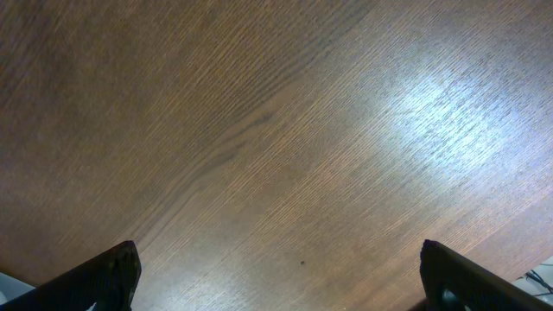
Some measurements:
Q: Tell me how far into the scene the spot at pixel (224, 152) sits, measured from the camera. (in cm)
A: 26.2
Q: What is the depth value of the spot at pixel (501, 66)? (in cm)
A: 25.1
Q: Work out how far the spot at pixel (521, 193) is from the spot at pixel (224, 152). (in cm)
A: 32.6
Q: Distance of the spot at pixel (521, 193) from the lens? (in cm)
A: 30.6
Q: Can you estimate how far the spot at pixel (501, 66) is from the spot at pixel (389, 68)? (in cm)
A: 10.5
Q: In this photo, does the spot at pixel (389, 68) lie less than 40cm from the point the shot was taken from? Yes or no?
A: Yes.
